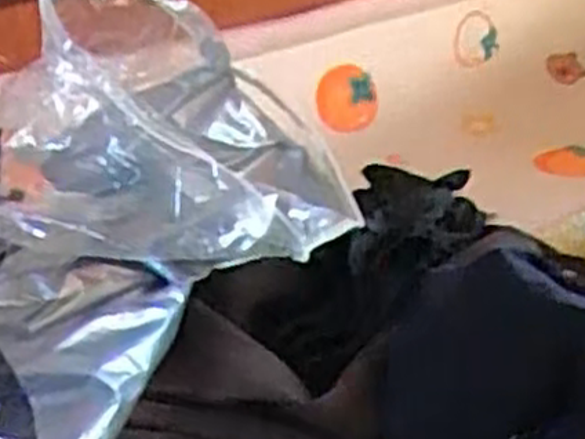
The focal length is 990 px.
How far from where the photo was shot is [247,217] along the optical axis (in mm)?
701

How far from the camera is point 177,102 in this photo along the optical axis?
0.859 m

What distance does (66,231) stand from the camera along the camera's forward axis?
2.258 ft

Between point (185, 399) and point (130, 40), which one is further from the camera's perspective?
point (185, 399)

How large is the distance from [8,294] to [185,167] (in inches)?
9.16

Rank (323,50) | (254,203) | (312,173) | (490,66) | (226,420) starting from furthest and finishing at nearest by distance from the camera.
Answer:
(490,66) > (323,50) > (312,173) > (226,420) > (254,203)

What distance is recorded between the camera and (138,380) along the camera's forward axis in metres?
0.805

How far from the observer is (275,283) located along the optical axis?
0.929 meters

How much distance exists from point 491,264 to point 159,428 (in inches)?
12.35

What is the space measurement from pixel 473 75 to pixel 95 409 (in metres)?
1.002

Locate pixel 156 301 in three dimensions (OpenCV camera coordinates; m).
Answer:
(-0.115, 0.070, 0.855)

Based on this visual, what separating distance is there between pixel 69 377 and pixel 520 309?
37.4cm

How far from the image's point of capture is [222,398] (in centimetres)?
83.4

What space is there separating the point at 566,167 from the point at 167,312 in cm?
72.2

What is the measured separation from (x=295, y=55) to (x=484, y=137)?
31.3cm

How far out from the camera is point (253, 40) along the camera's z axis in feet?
4.531

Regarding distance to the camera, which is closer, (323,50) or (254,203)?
(254,203)

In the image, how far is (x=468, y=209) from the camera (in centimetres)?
109.1

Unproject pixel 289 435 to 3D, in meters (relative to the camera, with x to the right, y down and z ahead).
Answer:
(-0.003, 0.180, 0.826)

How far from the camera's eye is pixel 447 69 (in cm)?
143.6

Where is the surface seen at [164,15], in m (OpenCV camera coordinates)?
(-0.107, -0.171, 0.848)

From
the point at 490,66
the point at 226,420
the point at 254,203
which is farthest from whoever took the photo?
the point at 490,66
